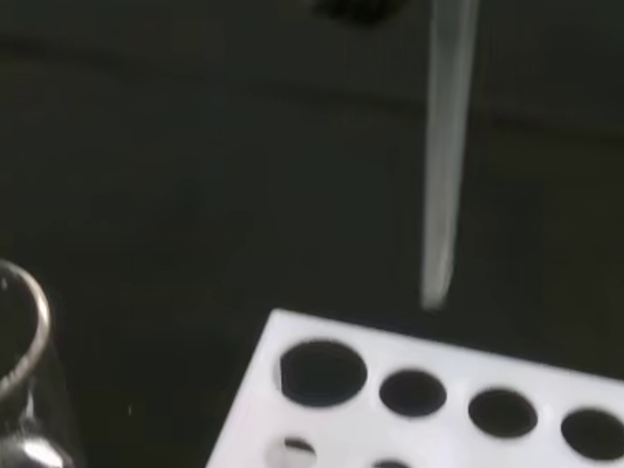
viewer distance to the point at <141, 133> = 55.6 centimetres
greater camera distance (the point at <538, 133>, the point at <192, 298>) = the point at <538, 133>
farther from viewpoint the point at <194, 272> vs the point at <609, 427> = the point at <194, 272>
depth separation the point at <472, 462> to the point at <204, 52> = 31.3 centimetres
